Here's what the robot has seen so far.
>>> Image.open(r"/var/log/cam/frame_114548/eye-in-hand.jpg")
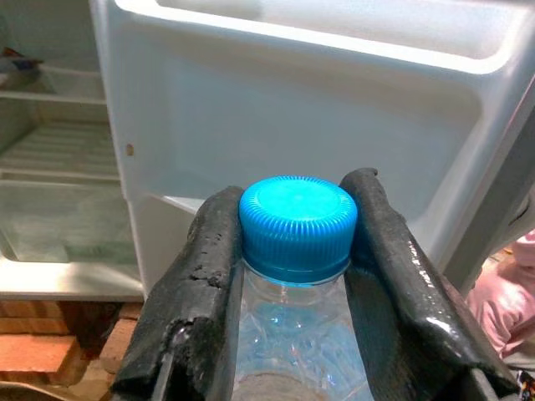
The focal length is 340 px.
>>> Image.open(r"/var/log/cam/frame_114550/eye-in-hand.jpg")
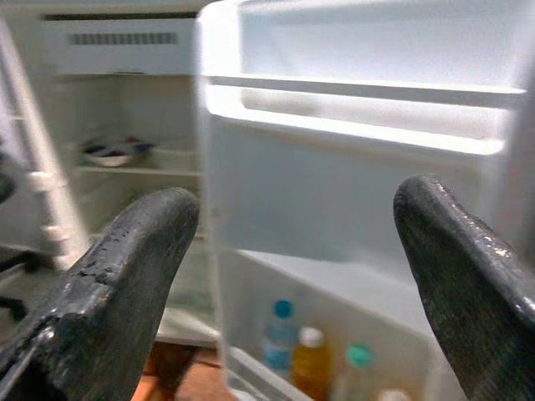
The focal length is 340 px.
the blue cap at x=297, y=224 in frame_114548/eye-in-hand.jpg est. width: 0.03 m
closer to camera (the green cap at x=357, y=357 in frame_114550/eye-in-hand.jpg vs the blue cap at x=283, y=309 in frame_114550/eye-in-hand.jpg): the green cap
